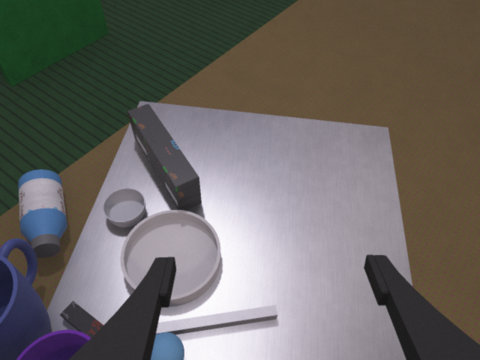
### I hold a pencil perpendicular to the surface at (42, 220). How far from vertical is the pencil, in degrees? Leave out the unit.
33

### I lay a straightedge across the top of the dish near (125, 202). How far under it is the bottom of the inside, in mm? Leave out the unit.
17

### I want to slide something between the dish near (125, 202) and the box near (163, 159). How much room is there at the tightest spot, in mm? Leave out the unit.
33

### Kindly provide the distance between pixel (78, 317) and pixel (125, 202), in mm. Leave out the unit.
158

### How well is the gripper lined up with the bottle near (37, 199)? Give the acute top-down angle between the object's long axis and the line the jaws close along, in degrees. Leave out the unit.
69

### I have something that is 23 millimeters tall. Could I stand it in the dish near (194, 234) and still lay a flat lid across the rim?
No

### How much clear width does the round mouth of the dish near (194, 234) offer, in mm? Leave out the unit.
109

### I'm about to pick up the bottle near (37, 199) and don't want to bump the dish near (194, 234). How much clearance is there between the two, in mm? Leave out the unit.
71

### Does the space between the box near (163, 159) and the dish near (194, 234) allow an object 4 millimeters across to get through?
Yes

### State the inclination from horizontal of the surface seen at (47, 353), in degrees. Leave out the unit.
87

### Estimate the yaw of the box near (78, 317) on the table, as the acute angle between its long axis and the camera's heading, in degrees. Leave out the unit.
58

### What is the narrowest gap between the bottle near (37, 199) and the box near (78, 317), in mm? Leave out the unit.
66

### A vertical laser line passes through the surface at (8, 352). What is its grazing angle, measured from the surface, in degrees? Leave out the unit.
3

